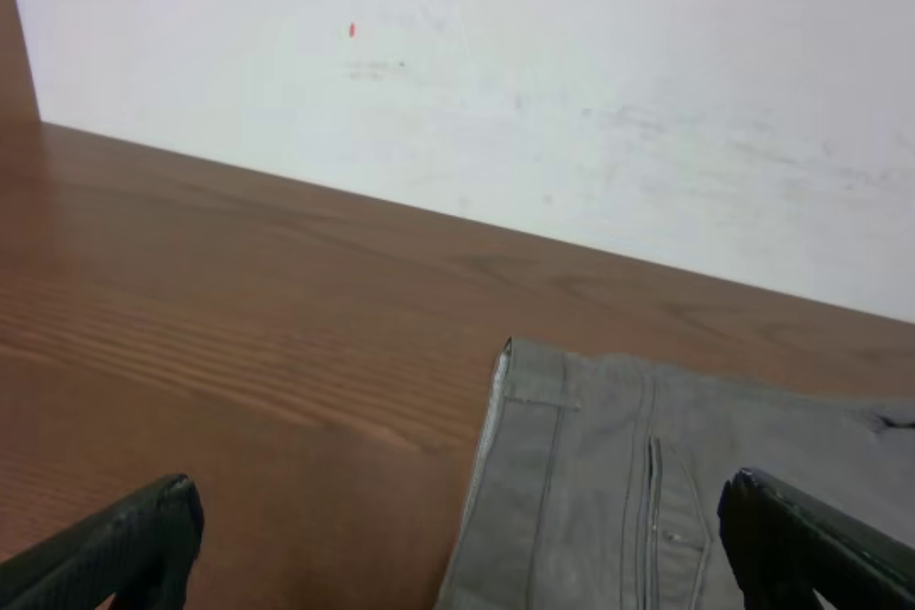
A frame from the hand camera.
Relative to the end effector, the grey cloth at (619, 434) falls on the right.
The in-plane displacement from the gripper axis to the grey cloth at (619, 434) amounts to 10 cm to the right and 16 cm down.
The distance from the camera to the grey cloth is 36 cm.
